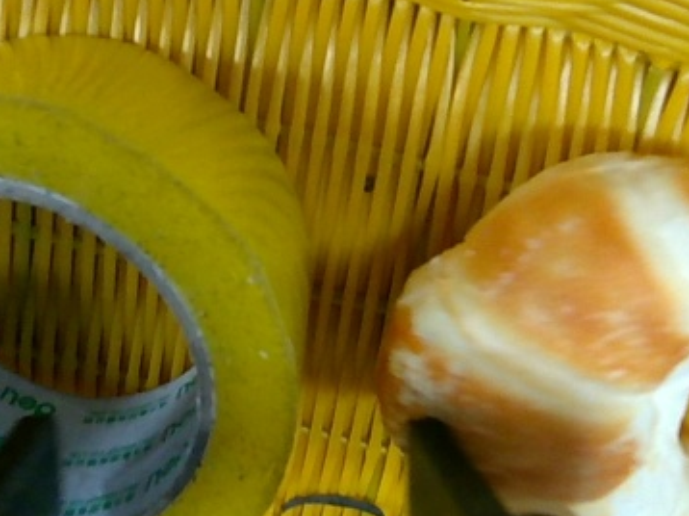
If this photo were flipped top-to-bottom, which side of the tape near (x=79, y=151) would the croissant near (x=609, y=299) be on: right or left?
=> right
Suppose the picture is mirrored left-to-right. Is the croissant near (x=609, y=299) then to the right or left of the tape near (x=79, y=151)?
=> left
